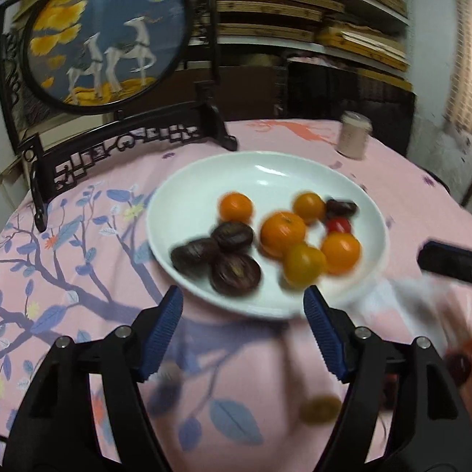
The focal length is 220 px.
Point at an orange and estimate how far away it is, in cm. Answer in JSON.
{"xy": [283, 230], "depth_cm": 19.2}
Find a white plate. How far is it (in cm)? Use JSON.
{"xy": [182, 212], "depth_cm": 24.9}
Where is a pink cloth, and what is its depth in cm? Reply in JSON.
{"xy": [223, 400], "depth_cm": 12.2}
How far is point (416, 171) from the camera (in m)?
0.381
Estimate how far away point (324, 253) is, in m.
0.184
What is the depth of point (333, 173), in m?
0.291
